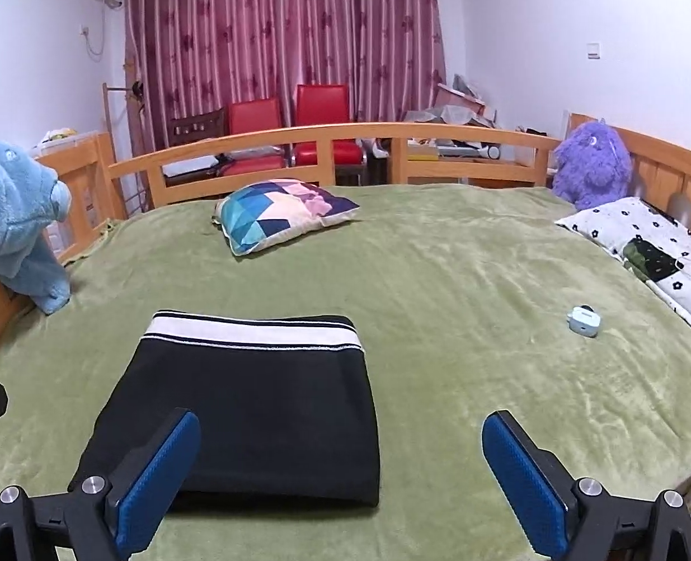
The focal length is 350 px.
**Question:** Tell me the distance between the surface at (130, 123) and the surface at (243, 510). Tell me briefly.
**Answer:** Around 289.5 cm, point to point.

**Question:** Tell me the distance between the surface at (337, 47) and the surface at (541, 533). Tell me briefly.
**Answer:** Around 270.1 cm, point to point.

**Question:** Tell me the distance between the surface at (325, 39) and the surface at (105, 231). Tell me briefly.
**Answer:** Around 199.0 cm, point to point.

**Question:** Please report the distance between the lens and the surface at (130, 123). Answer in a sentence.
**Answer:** The surface at (130, 123) sits about 215.9 cm away.

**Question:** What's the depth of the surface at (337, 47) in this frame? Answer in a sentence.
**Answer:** Its depth is about 209.8 cm.

